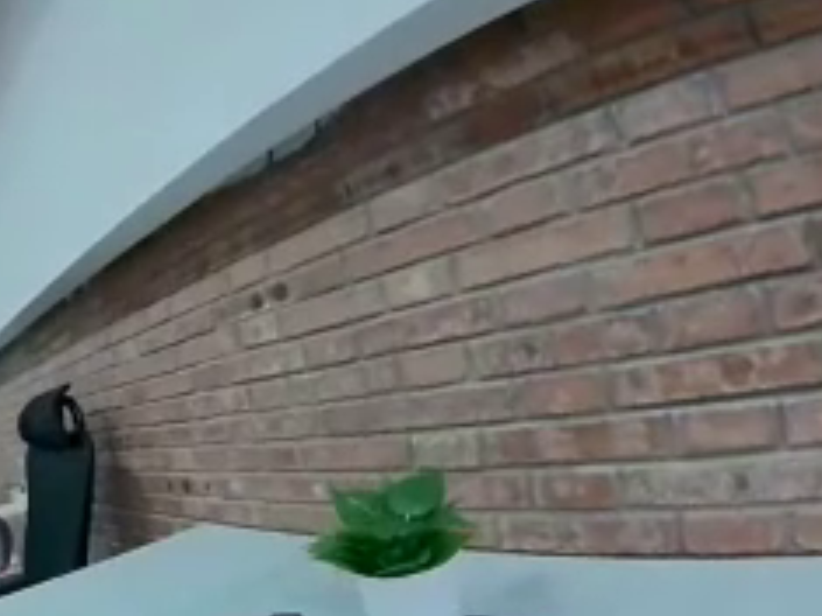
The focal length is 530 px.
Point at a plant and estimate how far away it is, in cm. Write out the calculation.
Position in the image: (404, 530)
Edge pixels: (311, 547), (457, 513)
Size in the image = sqrt((457 - 311)^2 + (547 - 513)^2) = 150 px
Real size ≈ 14.5 cm
Distance from the camera = focal length * real size / size in the image = 530 * 14.5 / 150 = 51.2 cm
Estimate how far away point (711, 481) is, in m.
0.517
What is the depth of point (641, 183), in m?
0.530
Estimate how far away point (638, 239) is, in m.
0.541
